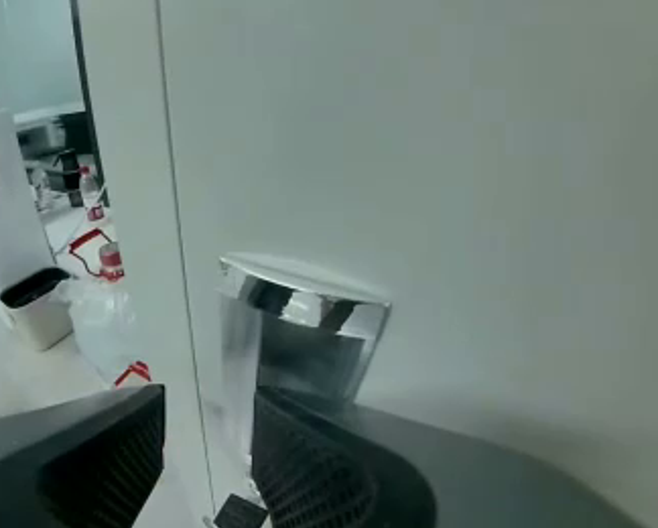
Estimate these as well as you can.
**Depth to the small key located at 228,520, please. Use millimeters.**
134 millimetres

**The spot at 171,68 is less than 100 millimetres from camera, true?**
Yes

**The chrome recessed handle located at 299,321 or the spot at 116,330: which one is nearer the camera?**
The chrome recessed handle located at 299,321

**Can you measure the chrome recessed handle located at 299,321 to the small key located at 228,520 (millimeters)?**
133 millimetres

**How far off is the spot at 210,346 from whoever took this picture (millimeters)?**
110 millimetres

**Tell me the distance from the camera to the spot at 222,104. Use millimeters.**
55 millimetres

